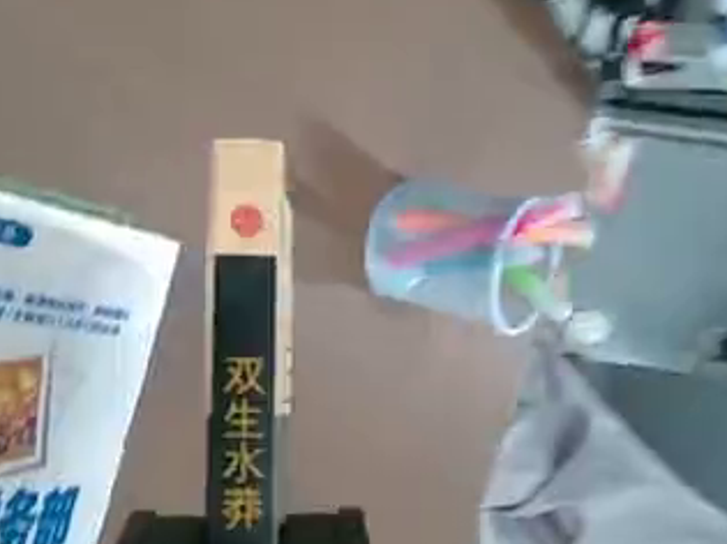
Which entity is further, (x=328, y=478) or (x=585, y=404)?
(x=585, y=404)

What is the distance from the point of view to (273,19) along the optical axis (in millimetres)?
471

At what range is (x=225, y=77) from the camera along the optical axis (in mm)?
451

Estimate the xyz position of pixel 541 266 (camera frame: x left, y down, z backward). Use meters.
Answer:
(-0.116, -0.004, -0.599)

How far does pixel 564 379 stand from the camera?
125.6 centimetres

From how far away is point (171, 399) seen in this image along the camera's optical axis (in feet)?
1.544

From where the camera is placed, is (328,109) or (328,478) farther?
(328,478)

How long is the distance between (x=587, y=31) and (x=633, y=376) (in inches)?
30.85

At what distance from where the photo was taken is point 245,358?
5.16 inches

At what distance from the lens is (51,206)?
0.329 metres

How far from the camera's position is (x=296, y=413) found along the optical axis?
0.569 m

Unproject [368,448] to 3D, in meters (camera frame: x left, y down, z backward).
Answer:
(-0.002, 0.129, -0.656)

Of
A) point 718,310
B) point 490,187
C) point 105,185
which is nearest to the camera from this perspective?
point 105,185

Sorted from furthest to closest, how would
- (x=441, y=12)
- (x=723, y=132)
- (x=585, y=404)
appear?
(x=585, y=404)
(x=723, y=132)
(x=441, y=12)

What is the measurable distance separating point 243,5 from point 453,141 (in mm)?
246

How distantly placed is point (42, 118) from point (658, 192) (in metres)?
4.051

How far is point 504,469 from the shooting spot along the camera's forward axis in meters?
1.159

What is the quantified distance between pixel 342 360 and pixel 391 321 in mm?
58

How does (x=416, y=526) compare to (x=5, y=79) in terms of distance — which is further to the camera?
(x=416, y=526)

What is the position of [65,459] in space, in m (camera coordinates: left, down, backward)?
(0.123, 0.077, -0.359)

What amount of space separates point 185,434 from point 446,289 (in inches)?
7.45

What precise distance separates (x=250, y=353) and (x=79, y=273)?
234mm

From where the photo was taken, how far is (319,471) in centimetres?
60.9
